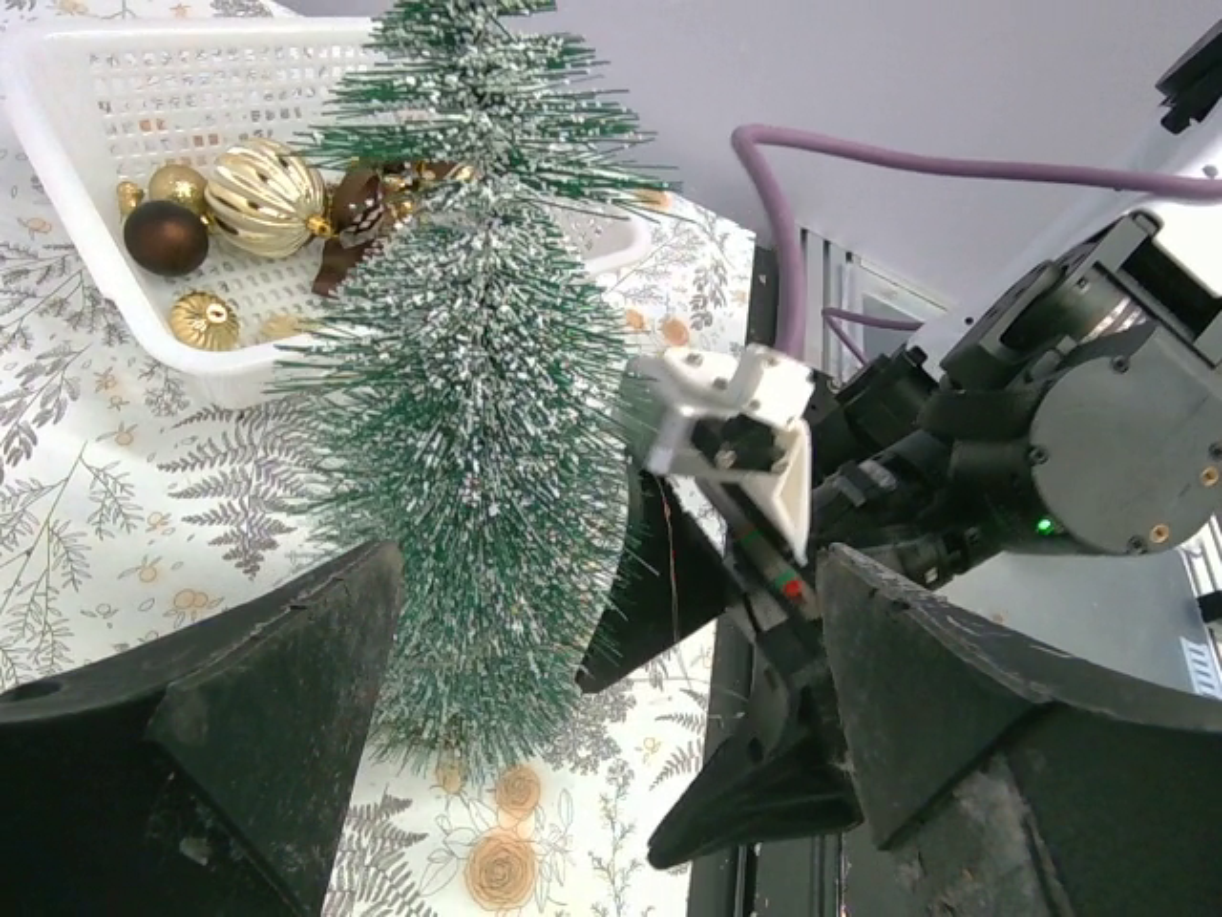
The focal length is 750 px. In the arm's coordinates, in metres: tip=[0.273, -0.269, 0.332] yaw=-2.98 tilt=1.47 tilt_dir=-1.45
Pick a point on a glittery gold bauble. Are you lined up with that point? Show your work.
Glittery gold bauble: pixel (205, 323)
Spot straight below the gripper: (392, 810)
Offset right in the picture: about -0.166 m
Offset up in the picture: about 0.260 m
Picture right, in the arm's axes = (cos(yaw), sin(yaw)) = (cos(-2.98), sin(-2.98)) = (-0.987, -0.161)
Picture up, in the arm's axes = (-sin(yaw), cos(yaw)) = (0.161, -0.987)
Move = offset right * picture right + offset up * picture up = -0.166 * (-0.987, -0.161) + 0.260 * (0.161, -0.987) = (0.206, -0.230) m
Goal = tip + move = (0.273, -0.269) + (0.206, -0.230) = (0.479, -0.499) m
Distance to move = sqrt(0.206^2 + (-0.230)^2) = 0.309 m
Lined up (within 0.02 m)? 0.309 >= 0.02, so no
